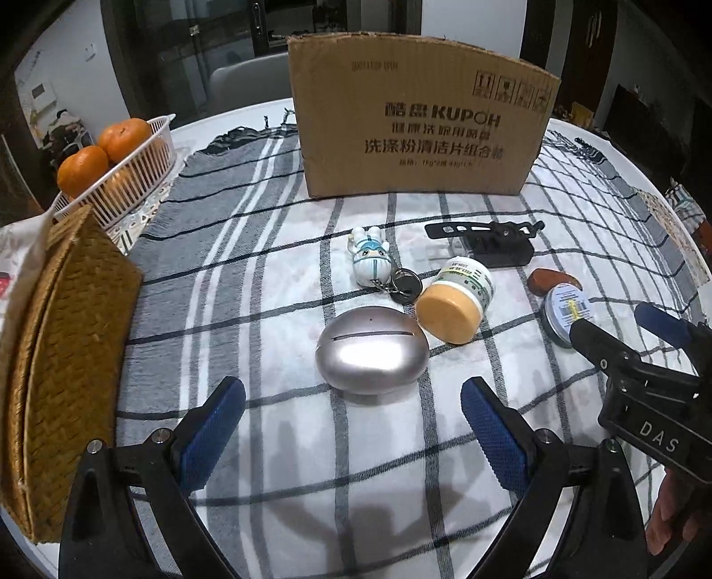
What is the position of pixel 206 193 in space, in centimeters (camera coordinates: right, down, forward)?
(-16.8, -12.5, 26.5)

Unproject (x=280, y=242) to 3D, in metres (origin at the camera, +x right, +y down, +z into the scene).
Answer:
(-0.059, -0.050, 0.216)

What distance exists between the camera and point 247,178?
0.274 meters

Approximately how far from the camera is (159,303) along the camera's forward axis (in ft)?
0.623

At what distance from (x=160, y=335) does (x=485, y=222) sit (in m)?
0.296

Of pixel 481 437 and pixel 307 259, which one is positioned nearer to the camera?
pixel 481 437

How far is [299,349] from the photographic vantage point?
0.168m

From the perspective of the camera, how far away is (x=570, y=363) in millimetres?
152

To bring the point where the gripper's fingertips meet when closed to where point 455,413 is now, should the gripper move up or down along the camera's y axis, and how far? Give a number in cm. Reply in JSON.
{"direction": "down", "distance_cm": 3.0}

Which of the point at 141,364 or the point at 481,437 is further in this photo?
the point at 141,364

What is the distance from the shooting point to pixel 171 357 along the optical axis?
0.165 meters

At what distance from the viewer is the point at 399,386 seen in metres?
0.138

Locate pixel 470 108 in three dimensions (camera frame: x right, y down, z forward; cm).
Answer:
(9.4, -15.4, 16.3)

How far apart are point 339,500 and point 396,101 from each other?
10.30 inches

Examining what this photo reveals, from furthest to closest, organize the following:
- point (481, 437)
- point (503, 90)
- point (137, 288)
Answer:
point (137, 288) → point (503, 90) → point (481, 437)

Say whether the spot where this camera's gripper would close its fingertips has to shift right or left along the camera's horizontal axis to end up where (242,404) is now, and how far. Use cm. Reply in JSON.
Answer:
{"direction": "left", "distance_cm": 4.8}

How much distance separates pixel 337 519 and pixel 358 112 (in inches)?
10.41

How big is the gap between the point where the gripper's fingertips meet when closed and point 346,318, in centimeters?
3.4

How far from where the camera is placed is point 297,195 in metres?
0.249

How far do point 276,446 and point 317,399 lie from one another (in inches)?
1.49

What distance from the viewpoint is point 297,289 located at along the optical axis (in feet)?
0.629

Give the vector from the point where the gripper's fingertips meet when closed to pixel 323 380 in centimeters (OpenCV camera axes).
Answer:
(-1.7, 1.1, 2.7)

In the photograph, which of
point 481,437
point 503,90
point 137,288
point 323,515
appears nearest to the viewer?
point 481,437

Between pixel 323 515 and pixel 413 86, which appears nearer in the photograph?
pixel 323 515

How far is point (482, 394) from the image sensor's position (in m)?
0.092

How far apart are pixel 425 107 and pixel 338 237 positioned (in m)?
0.128

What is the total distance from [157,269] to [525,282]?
32.5 centimetres
